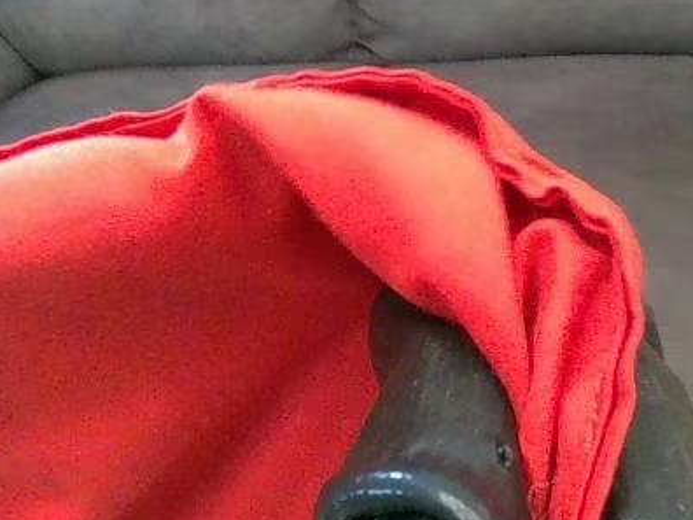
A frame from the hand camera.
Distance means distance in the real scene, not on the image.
How far would I have to move to get from the spot at pixel x=46, y=456 to the spot at pixel x=398, y=174 in a straight line?
About 2.9 inches.

Need depth of the spot at pixel x=46, y=456 from the camera.
About 4.4 inches.

Determine whether the spot at pixel x=221, y=91 or the spot at pixel x=615, y=363 is closer to the camera.
The spot at pixel x=615, y=363.

what's the gap in depth from the spot at pixel x=608, y=247 to the spot at pixel x=74, y=410
About 1.6 inches.

Please tell me the depth of the spot at pixel x=408, y=214 as seen from the camera.
About 2.7 inches.

For this image, determine the depth of the spot at pixel x=398, y=174.
About 2.8 inches.

need distance the spot at pixel x=408, y=214 to the spot at pixel x=74, y=410
About 2.6 inches.

